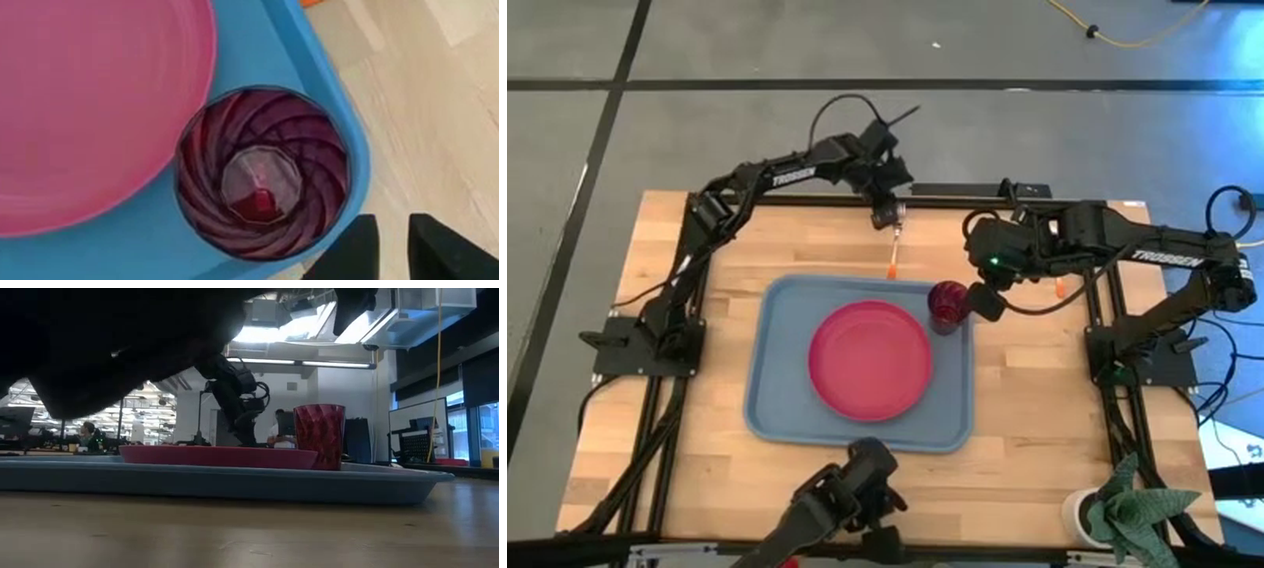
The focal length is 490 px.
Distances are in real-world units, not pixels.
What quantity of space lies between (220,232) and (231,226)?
49mm

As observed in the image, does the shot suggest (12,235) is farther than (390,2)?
No

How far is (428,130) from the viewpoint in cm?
36.6

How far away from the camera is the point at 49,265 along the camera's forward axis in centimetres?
35.0

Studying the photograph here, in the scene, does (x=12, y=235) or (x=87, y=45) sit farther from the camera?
(x=87, y=45)

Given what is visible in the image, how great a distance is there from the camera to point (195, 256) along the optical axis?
1.144 ft

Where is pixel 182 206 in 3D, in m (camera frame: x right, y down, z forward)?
(-0.031, 0.033, 0.244)

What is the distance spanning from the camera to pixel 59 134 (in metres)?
0.36

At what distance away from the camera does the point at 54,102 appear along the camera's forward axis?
0.36 m

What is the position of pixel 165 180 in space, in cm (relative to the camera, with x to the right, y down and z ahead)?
(-5.7, 2.9, 35.8)

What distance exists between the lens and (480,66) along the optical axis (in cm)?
37.2

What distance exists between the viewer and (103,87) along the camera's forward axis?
362mm

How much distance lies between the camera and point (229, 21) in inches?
14.90

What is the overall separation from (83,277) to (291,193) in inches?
5.90

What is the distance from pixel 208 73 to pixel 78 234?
140mm

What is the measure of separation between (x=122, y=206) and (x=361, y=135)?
0.17 meters

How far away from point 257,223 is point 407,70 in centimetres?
16.7

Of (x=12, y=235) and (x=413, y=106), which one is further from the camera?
(x=413, y=106)

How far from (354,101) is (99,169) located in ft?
0.61

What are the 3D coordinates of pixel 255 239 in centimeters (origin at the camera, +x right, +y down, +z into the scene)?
(0.5, 6.2, 30.5)

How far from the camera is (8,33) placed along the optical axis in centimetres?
37.0
